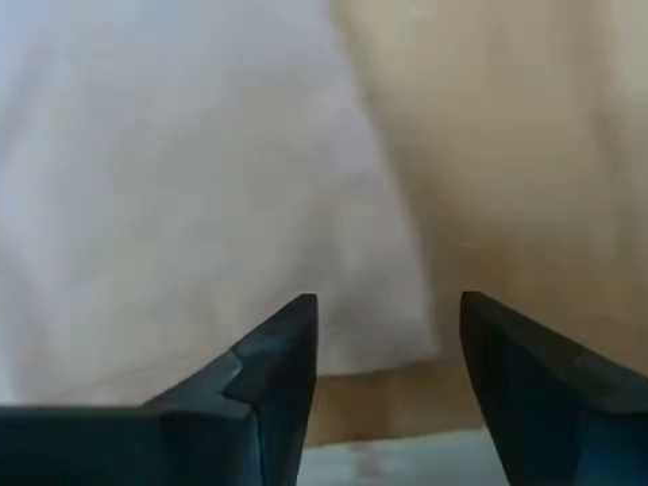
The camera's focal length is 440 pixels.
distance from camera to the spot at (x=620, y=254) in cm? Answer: Estimated at 10.6 cm.
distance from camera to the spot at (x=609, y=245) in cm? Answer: Estimated at 10.6 cm.
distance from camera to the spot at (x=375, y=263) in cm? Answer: Estimated at 11.5 cm.
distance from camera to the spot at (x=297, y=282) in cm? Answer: Estimated at 11.8 cm.
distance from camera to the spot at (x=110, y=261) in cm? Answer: Estimated at 12.4 cm.
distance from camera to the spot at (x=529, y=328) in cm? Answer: Estimated at 8.1 cm.
